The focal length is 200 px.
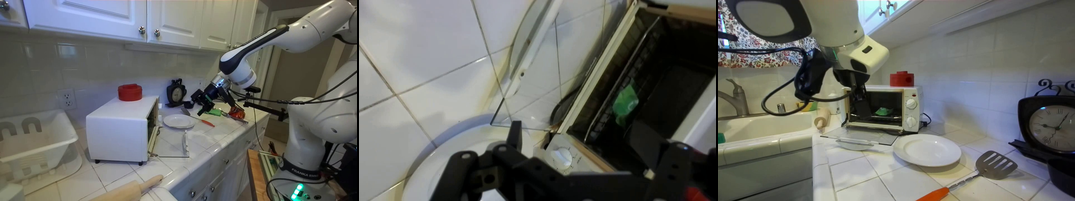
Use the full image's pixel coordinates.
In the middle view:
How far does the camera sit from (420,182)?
264mm

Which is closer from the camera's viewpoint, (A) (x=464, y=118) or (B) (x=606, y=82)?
(A) (x=464, y=118)

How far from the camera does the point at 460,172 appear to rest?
9.5cm

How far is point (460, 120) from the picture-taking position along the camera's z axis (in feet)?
0.92

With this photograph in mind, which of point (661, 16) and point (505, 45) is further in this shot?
point (661, 16)

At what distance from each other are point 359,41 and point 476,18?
10.8 centimetres

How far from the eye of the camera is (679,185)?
79 mm

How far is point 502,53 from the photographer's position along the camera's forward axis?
0.27 meters

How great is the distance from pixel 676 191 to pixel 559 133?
13.23 inches

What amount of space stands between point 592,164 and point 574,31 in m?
0.23

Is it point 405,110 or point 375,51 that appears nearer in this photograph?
point 375,51

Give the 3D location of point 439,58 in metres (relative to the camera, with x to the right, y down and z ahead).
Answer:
(-0.110, -0.048, 0.225)

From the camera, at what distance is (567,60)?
0.36 meters

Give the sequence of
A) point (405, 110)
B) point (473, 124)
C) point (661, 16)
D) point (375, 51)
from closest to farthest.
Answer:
point (375, 51)
point (405, 110)
point (473, 124)
point (661, 16)

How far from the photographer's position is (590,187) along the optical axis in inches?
3.14

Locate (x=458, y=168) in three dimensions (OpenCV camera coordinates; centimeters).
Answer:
(-3.8, 3.2, 9.8)

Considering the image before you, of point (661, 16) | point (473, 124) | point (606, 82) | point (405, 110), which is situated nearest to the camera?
point (405, 110)

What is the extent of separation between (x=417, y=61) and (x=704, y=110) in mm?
352

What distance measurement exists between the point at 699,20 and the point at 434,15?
0.36 metres

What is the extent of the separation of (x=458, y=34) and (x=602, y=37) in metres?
0.27

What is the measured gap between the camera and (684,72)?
1.554 feet

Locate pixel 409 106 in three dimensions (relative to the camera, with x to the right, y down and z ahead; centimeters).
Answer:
(-14.5, 0.5, 22.9)

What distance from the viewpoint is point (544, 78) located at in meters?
0.34
